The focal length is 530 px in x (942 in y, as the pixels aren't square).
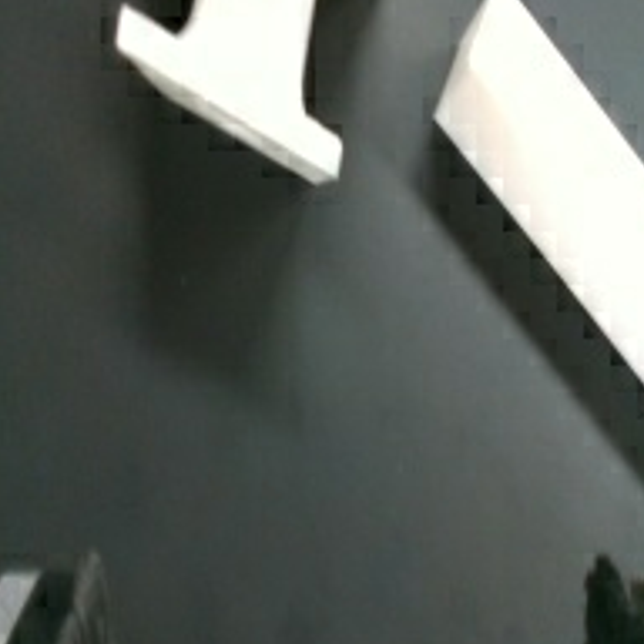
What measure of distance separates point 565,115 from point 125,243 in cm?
14.7

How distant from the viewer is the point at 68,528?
0.166 meters

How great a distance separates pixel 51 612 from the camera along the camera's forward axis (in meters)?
0.073

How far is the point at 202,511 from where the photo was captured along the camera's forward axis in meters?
0.173

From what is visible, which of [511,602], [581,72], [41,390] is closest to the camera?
[41,390]

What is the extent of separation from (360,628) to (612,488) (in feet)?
0.332

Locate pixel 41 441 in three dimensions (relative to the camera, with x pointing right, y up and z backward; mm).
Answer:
(-88, -21, -167)

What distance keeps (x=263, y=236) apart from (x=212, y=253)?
0.058ft

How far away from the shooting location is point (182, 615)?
0.555ft

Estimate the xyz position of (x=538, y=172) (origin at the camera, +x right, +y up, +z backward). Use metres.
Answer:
(0.073, 0.028, -0.180)

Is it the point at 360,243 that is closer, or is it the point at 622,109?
the point at 360,243

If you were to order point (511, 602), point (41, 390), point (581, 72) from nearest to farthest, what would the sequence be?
point (41, 390) < point (511, 602) < point (581, 72)

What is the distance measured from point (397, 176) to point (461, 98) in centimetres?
2.7

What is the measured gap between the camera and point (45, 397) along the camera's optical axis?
16.8 cm

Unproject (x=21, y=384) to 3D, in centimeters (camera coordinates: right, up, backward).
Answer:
(-9.5, -1.1, -16.7)

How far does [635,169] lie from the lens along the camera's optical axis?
0.178 metres

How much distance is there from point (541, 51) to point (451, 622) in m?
0.113

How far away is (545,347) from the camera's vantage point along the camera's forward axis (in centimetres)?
20.1

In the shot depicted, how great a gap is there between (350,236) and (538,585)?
0.322 ft

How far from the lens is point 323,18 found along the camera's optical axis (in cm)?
19.7

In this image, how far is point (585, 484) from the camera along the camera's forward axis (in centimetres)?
19.8

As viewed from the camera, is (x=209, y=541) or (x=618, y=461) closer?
(x=209, y=541)

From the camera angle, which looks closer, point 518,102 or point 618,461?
point 518,102
